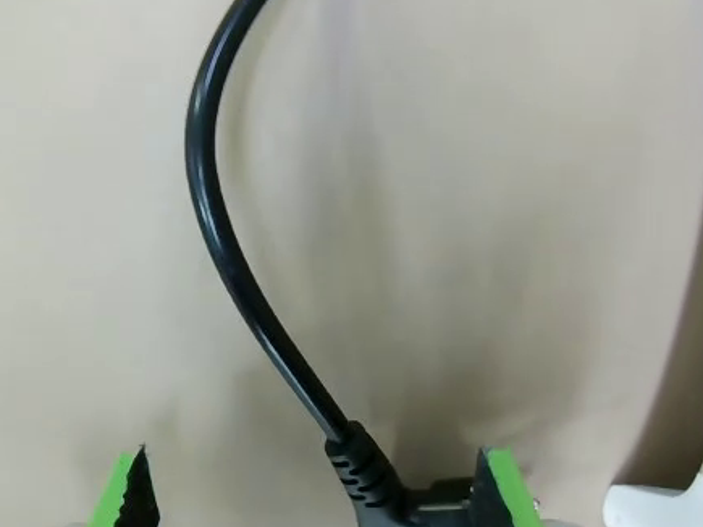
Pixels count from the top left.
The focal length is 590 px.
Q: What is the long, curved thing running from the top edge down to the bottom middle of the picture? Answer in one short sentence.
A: It is a black cable.
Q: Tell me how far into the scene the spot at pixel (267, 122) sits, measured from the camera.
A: About 15.4cm.
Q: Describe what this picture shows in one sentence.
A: A black cable with a ribbed end curves down in front of a plain beige surface, with green and black gripper tips at the bottom and part of a white object at the lower right.
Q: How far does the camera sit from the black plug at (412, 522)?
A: About 15.0cm.
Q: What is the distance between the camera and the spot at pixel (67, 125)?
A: About 14.9cm.
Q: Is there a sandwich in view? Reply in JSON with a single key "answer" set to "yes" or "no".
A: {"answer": "no"}
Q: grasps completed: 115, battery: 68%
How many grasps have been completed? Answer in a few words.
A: 115 grasps
